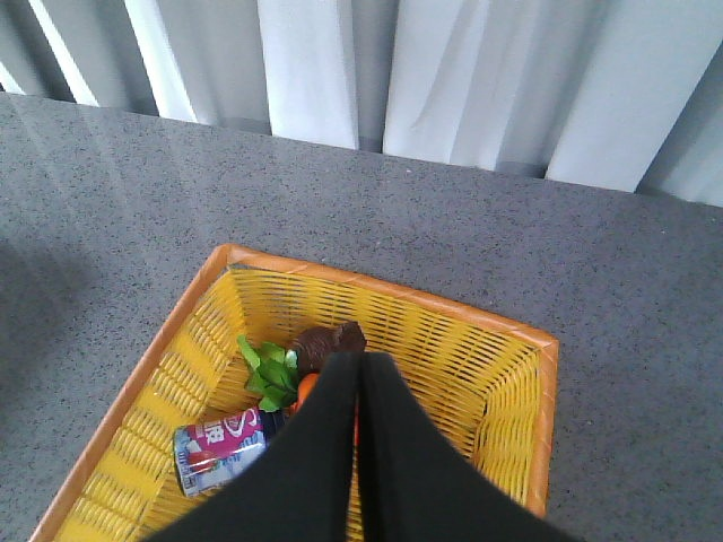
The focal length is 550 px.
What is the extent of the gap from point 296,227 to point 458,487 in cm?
50.5

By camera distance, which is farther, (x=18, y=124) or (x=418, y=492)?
(x=18, y=124)

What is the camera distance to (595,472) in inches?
17.13

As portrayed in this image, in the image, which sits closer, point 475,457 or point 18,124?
point 475,457

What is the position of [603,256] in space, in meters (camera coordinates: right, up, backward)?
(0.243, 0.001, -0.553)

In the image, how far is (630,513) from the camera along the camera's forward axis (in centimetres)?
41.9

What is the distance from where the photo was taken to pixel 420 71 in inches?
20.78

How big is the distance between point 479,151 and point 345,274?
24.7cm

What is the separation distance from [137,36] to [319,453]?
1.963 ft

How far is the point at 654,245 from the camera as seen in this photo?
0.564 metres

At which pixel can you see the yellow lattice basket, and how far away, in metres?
(497, 361), 0.443 metres

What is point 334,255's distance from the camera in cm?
54.4

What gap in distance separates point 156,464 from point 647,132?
1.696 feet

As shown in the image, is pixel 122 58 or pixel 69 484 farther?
pixel 122 58

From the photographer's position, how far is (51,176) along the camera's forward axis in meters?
0.591

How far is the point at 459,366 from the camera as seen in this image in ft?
1.504

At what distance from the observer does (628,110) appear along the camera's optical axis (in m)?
0.520

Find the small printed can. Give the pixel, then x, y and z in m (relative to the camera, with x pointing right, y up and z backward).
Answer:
[220, 446], at (-0.094, -0.130, -0.385)

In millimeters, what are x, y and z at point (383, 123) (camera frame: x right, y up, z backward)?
(29, 149, -616)
